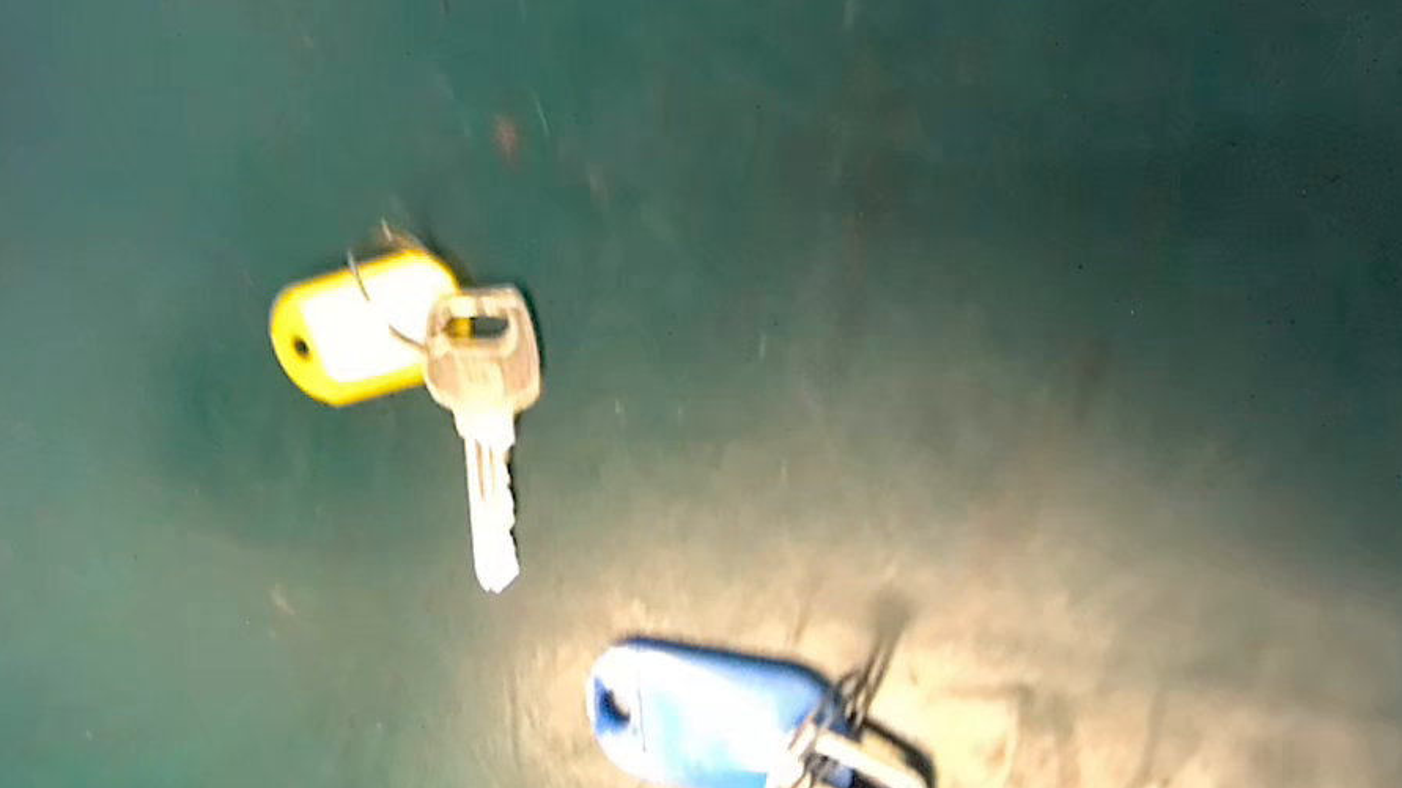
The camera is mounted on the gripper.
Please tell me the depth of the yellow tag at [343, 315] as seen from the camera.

Depth: 8.2 inches.

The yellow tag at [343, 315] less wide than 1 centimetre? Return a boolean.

False

